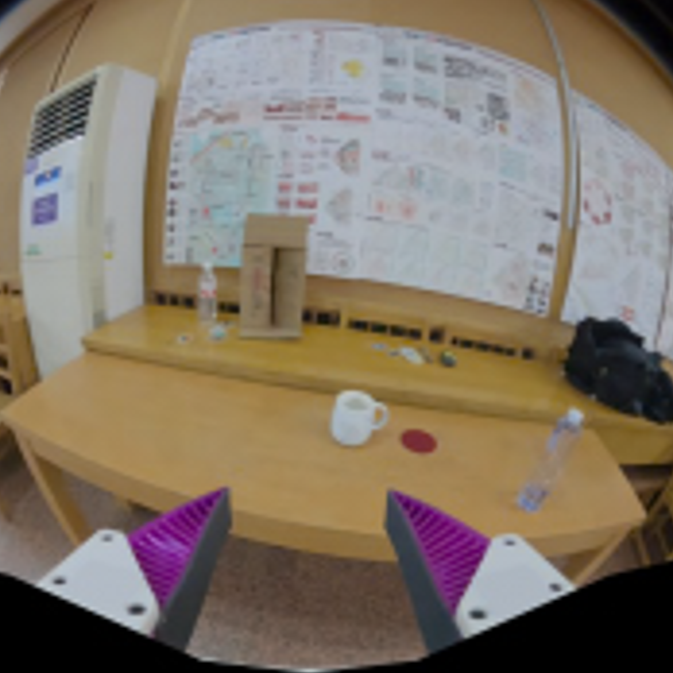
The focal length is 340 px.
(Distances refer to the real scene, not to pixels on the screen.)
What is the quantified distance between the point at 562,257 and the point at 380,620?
5.225 feet

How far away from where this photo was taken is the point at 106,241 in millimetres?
1025

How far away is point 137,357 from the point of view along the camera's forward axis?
94.6 cm

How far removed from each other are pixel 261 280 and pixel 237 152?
570 mm

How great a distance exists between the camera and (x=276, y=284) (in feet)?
3.862

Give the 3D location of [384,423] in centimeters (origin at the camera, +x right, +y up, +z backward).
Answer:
(12.3, -21.4, -81.9)

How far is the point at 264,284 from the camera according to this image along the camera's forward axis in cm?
112.0

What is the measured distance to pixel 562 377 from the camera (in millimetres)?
1161

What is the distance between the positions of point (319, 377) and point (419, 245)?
2.190 ft

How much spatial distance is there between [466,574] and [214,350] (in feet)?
3.278

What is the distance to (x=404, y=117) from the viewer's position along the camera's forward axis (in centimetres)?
107.3

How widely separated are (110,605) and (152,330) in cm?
119.0

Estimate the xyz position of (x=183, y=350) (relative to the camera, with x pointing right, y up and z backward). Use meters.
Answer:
(-0.463, -0.035, -0.958)

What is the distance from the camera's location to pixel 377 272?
1282mm

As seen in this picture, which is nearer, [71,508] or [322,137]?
[71,508]

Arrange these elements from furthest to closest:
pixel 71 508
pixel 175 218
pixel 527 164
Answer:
pixel 175 218
pixel 527 164
pixel 71 508

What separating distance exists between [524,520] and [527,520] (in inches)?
0.42

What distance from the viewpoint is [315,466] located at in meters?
0.639

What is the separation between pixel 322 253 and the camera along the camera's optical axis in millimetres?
1276

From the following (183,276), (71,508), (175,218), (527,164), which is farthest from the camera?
(183,276)

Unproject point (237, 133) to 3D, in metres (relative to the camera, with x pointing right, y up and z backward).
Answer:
(-0.374, 0.830, -1.142)

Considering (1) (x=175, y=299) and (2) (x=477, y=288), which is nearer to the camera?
(2) (x=477, y=288)

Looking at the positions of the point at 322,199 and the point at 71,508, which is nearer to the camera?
the point at 71,508
